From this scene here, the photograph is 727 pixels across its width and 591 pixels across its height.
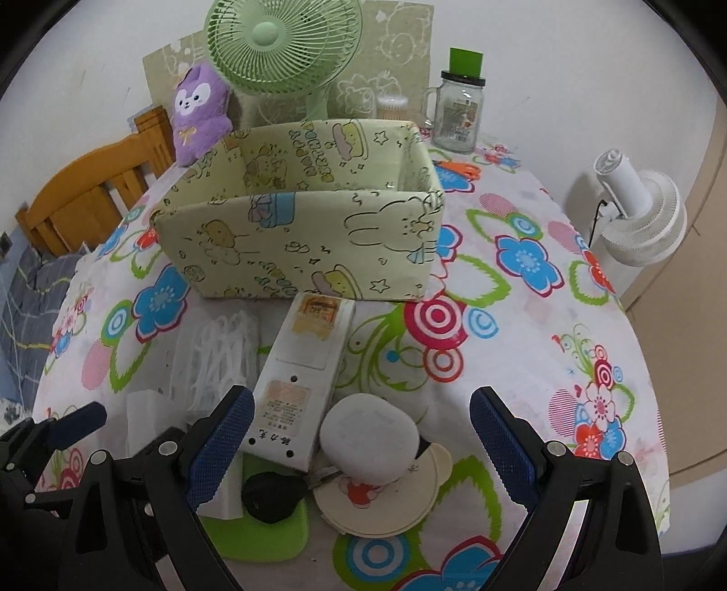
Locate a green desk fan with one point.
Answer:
(282, 50)

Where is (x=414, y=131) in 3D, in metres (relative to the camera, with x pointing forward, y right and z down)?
(0.207, 0.047, -0.158)

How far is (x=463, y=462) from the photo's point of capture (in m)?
0.15

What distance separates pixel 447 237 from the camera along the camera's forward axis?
264mm

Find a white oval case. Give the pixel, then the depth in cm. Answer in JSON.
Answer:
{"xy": [368, 439], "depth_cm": 13.5}

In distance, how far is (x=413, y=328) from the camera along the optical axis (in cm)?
20.6

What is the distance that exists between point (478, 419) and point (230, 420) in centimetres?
9.7

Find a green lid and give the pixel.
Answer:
(465, 63)

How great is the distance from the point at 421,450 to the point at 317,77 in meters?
0.41

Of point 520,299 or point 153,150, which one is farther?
point 153,150

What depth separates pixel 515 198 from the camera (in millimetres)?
317

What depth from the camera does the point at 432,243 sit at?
16.6 cm

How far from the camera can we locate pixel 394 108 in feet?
1.27

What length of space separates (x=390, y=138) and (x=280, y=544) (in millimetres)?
335

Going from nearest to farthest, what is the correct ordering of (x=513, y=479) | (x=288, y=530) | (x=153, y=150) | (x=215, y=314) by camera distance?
(x=513, y=479) < (x=288, y=530) < (x=215, y=314) < (x=153, y=150)

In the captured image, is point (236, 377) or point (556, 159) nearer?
point (236, 377)

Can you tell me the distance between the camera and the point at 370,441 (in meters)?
0.14

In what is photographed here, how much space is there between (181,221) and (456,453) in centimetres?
22.7

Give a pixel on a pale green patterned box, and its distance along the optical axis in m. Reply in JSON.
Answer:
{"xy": [300, 241], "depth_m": 0.165}

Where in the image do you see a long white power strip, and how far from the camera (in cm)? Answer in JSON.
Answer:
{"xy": [302, 378], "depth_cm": 16.0}

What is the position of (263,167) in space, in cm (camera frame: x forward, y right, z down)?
(26.2, -10.6, -15.7)

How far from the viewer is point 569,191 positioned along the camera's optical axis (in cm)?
56.6

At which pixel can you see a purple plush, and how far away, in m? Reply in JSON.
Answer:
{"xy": [200, 109], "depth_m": 0.342}
